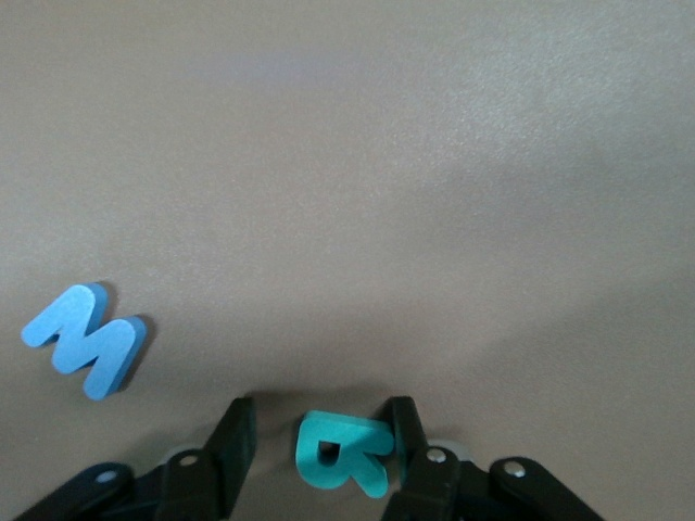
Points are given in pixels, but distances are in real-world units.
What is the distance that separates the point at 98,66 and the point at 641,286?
0.693ft

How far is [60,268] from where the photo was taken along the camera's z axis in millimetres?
158

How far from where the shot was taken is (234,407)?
145 millimetres

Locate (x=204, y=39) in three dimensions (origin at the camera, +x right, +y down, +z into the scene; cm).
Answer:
(-5.3, -8.1, 15.1)

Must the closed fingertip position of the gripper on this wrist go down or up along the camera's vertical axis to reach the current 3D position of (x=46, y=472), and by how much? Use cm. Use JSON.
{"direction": "down", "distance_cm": 2.2}

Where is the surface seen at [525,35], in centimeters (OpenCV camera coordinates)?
(6.1, -7.9, 14.5)

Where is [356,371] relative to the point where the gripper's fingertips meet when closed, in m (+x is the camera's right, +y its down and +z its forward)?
(0.013, -0.020, -0.011)

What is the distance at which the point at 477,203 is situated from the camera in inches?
5.82

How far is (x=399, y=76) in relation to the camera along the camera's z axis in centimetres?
14.8

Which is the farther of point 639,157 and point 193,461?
point 639,157

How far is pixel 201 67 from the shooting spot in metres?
0.152

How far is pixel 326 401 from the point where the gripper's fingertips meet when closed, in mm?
13

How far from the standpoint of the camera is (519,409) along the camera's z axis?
15.0 cm

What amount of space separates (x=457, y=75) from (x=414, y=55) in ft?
0.055

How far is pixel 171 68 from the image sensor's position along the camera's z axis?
15.2 cm

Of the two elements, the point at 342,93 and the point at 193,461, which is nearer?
the point at 193,461

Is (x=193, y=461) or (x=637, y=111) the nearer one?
(x=193, y=461)

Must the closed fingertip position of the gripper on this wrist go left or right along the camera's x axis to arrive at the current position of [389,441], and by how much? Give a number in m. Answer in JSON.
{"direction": "right", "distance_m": 0.024}

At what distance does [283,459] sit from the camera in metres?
0.156

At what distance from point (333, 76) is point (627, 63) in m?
0.101

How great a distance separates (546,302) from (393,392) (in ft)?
0.207

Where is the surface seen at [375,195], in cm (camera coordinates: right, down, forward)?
(0.9, -2.4, 15.0)

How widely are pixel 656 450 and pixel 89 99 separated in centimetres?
24.2

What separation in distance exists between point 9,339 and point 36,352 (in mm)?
12

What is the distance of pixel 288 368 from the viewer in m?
0.154
